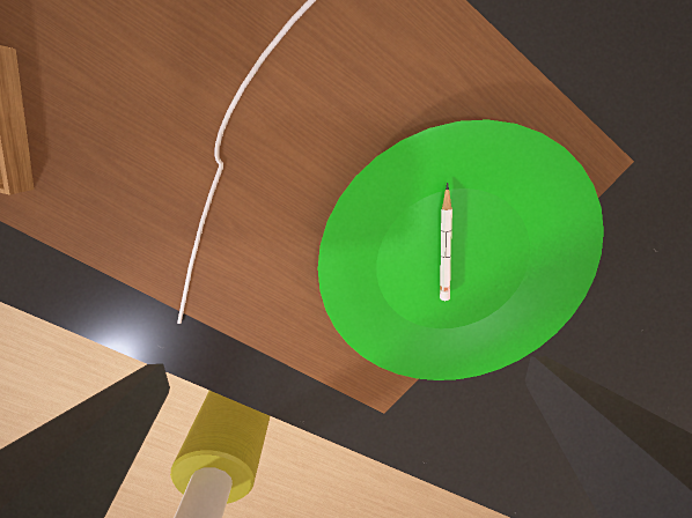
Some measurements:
How far must the arm move sideways so the gripper is aligned with the pencil near column 446, row 245?
(A) 7.8 centimetres right
(B) 7.8 centimetres left
Answer:
A
side-to-side offset of the plate near column 497, row 250 from fingertips
(A) 12.4 centimetres left
(B) 12.4 centimetres right
Answer:
B
What is the forward (approach-axis) distance from the jaw tips to the spot at pixel column 31, row 124?
(A) 17.0 centimetres
(B) 11.6 centimetres
Answer:
A
Please find the distance between the spot at pixel column 362, row 254 and the gripper's fingertips.
(A) 61.3 centimetres
(B) 32.1 centimetres
(C) 16.8 centimetres
(D) 117.1 centimetres
Answer:
C
